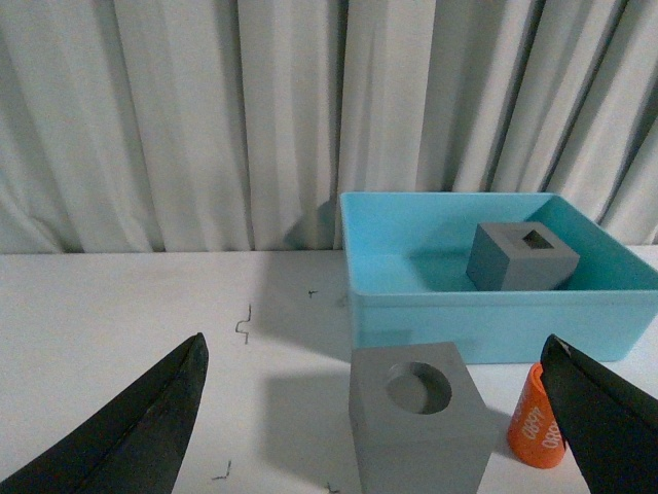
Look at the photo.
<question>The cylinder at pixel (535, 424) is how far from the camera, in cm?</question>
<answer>32.0 cm</answer>
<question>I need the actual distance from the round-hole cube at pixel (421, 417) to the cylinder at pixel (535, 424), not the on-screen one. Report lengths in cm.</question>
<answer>10.5 cm</answer>
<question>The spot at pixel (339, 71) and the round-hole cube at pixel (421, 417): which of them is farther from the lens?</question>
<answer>the spot at pixel (339, 71)</answer>
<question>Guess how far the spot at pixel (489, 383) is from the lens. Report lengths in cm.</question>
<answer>41.8 cm</answer>
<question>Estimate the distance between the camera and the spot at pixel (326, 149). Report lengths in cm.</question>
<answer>54.2 cm</answer>
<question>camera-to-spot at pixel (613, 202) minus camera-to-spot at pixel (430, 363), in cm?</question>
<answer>28.2 cm</answer>
